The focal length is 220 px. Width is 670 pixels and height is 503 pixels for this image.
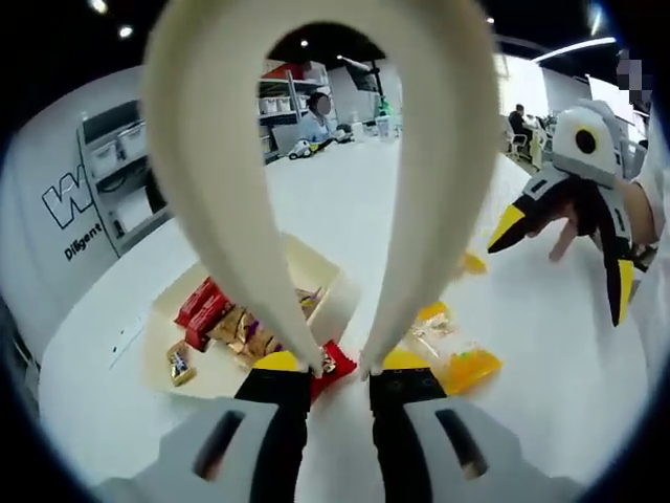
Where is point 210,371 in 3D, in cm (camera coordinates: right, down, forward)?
(-10.2, 9.5, 13.5)

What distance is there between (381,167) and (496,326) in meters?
0.52

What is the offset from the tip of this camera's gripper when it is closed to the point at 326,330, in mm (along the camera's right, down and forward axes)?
(-8, 11, 41)

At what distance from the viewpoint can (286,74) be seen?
8.835ft

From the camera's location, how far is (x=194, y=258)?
0.33m

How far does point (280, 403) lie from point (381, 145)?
1057 mm

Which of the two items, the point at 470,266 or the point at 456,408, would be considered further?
the point at 470,266

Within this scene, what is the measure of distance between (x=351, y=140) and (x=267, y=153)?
1770 millimetres

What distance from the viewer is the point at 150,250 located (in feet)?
1.43

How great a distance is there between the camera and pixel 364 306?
0.586ft

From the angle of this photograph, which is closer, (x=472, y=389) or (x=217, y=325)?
(x=472, y=389)

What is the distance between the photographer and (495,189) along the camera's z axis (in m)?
0.33

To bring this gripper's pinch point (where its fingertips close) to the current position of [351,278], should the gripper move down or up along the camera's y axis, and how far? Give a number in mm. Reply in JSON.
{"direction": "up", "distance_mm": 25}

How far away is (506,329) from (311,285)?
0.563ft

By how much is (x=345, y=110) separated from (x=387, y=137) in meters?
3.55

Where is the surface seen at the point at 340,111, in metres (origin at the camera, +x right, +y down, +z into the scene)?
(0.021, -2.813, 3.824)

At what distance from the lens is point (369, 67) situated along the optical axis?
1482mm

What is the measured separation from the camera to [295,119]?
9.584 ft

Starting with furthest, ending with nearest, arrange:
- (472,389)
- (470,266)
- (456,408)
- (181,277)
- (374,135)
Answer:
(374,135) → (181,277) → (470,266) → (472,389) → (456,408)

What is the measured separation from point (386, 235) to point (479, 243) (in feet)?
0.37

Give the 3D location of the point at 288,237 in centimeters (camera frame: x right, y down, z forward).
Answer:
(-5.7, -1.6, 24.0)

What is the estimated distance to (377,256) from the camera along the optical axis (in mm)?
232

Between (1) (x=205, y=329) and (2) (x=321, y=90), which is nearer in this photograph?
(1) (x=205, y=329)

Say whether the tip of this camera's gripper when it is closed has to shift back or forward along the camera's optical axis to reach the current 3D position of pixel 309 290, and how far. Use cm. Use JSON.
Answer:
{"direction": "forward", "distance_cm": 7.1}

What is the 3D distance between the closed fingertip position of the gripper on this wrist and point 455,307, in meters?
0.10

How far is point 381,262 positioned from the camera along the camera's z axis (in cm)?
22.3

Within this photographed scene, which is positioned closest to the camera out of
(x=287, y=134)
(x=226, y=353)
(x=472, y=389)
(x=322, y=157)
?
(x=472, y=389)
